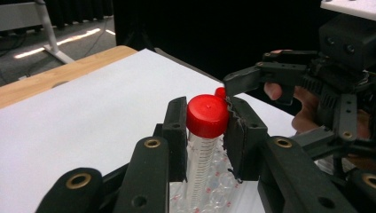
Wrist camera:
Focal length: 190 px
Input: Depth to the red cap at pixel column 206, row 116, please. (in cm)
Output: 8.0
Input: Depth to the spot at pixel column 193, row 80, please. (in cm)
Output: 48.6
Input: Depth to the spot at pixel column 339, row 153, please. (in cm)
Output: 13.0
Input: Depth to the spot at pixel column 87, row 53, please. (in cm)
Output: 168.0
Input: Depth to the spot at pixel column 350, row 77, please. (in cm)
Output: 15.8
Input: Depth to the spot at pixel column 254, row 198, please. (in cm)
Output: 27.7
